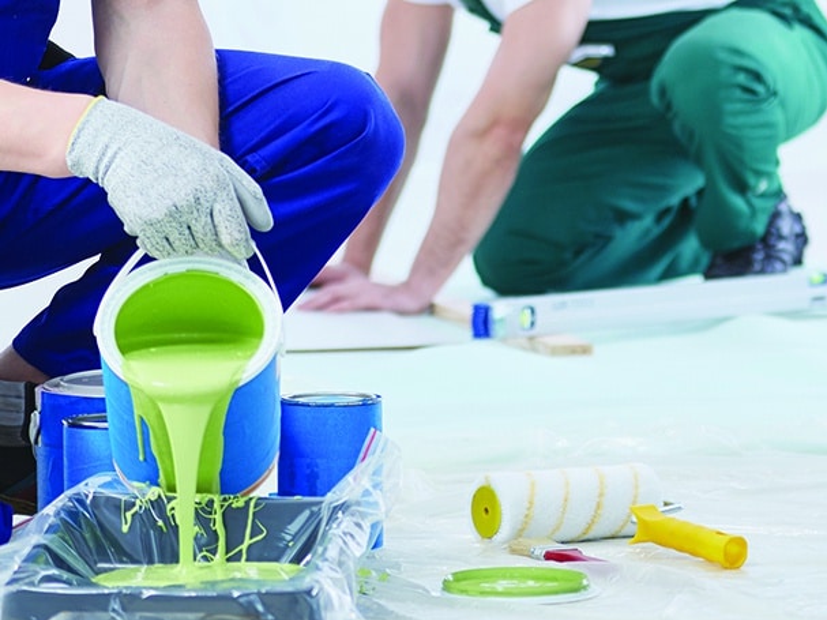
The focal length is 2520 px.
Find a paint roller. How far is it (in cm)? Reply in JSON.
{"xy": [594, 510], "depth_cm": 278.7}
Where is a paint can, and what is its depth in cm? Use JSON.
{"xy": [187, 318], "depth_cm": 249.0}
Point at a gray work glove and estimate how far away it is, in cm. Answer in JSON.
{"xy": [168, 184], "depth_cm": 242.0}
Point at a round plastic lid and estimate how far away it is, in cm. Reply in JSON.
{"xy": [517, 582], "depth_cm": 256.2}
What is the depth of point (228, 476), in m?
2.464
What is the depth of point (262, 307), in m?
2.438
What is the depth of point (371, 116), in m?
2.899
